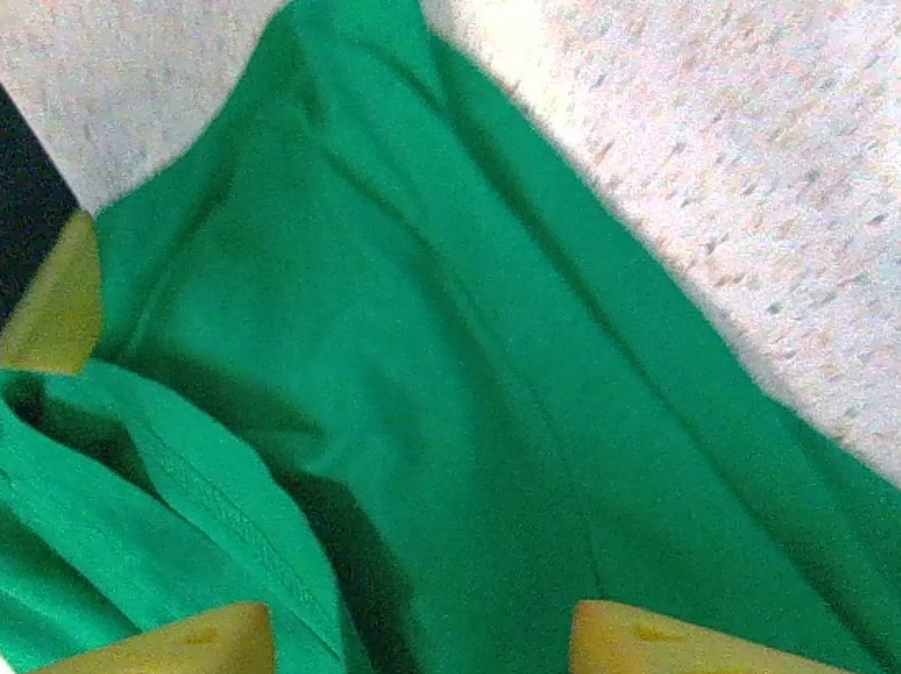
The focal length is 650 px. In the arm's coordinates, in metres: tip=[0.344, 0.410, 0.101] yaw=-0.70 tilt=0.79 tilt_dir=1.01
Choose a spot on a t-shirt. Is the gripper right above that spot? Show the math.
T-shirt: at (460, 358)
Spot straight below the gripper: (459, 625)
Gap right in the image ≈ 0.002 m
Gap up in the image ≈ 0.071 m
Image right, in the arm's axes = (cos(yaw), sin(yaw)) = (cos(-0.70), sin(-0.70)) = (0.765, -0.644)
Image up, in the arm's axes = (-sin(yaw), cos(yaw)) = (0.644, 0.765)
Move = gap right × image right + gap up × image up = 0.002 × (0.765, -0.644) + 0.071 × (0.644, 0.765) = (0.047, 0.053) m
Goal = tip + move = (0.344, 0.410) + (0.047, 0.053) = (0.391, 0.463) m
Length of the move = √(0.047² + 0.053²) = 0.071 m
Lined up (within 0.02 m)? 0.071 ≥ 0.02, so no
